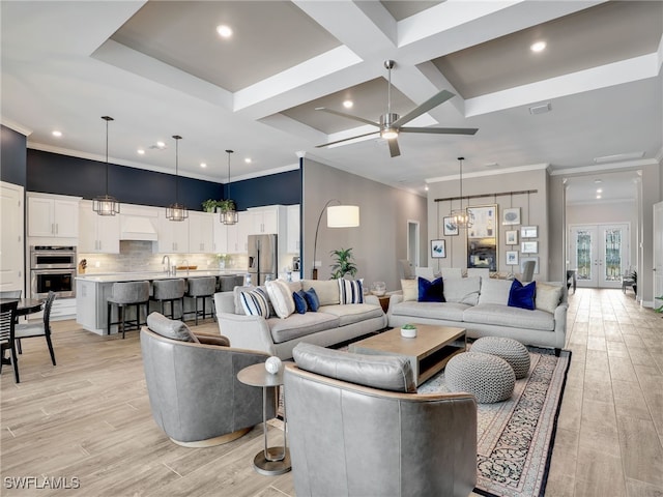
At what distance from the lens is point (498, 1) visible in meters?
2.86

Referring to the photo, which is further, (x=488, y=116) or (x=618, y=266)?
(x=618, y=266)

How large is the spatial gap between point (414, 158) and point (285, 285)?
4.29 meters

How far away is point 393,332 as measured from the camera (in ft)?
13.6

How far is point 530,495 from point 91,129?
22.4ft

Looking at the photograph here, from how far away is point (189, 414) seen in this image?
7.57ft

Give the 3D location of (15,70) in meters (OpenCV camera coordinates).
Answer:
(-3.30, -1.85, 3.88)

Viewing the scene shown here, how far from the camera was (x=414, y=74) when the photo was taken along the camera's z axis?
390cm

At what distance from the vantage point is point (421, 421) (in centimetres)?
144

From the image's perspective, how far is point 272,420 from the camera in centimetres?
281

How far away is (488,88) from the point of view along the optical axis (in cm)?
481

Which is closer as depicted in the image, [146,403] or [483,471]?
[483,471]

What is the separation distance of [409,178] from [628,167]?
15.1ft

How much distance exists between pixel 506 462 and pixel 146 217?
785 centimetres

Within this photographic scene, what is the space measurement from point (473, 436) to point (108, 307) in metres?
5.62

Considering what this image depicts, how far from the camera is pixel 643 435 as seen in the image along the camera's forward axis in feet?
8.30

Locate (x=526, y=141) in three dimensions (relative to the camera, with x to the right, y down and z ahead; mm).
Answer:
(3310, -1818, 6297)

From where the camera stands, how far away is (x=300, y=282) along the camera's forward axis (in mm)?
5152

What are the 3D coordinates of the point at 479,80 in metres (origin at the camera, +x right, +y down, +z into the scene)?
(1.81, -2.07, 4.56)

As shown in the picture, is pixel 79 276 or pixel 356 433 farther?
pixel 79 276

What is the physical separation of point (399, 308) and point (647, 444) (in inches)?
132

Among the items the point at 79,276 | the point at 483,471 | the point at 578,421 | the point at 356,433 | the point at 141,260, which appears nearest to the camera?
the point at 356,433

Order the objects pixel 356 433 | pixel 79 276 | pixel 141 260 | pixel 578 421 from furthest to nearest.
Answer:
pixel 141 260, pixel 79 276, pixel 578 421, pixel 356 433
